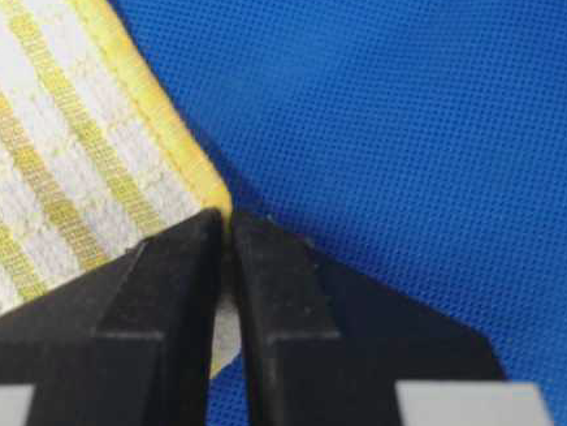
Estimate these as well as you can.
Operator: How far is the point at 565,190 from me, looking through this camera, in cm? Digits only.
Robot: 16.7
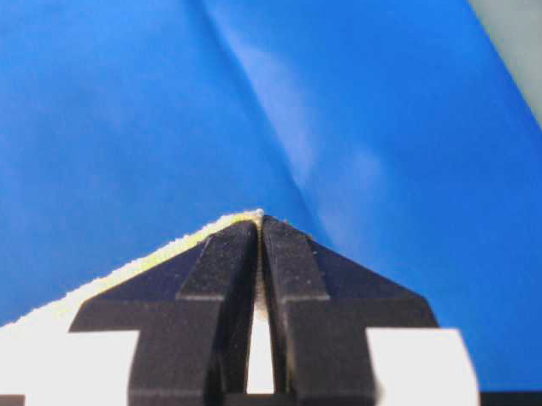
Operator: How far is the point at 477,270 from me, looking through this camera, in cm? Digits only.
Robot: 26.4
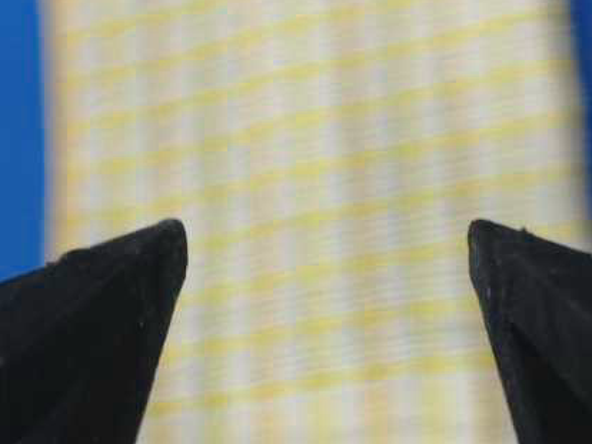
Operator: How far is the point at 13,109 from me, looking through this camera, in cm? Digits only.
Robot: 27.4
